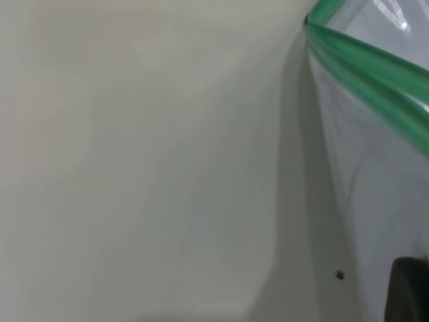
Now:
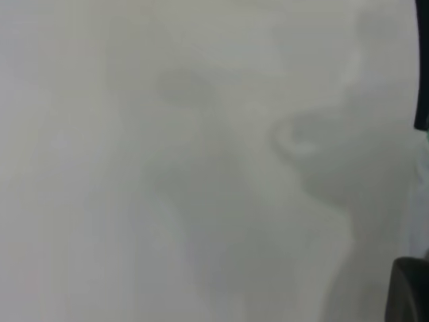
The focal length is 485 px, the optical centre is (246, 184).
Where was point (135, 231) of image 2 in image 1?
out of view
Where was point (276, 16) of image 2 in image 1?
out of view
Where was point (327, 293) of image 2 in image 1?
[190, 227]
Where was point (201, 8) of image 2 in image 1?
out of view
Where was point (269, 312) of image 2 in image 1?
[101, 253]
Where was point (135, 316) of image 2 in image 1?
out of view
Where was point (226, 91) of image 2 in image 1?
out of view
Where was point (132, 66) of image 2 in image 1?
out of view
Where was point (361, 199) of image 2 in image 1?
[243, 101]
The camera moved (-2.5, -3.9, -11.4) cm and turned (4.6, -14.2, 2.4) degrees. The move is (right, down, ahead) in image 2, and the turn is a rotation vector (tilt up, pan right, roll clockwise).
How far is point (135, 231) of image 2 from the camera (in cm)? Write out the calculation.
Match in image 1: out of view, so can't triangulate
Estimated depth: about 39.8 cm
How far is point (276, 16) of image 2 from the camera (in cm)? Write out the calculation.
Match in image 1: out of view, so can't triangulate
Estimated depth: about 47.6 cm
